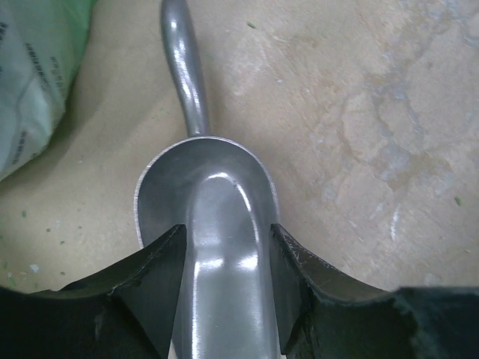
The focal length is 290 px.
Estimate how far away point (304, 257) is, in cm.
9.9
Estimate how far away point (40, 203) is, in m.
0.22
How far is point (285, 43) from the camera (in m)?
0.20
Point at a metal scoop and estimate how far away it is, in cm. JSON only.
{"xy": [205, 183], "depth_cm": 18.8}
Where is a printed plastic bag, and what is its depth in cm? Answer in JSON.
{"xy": [43, 33], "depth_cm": 16.9}
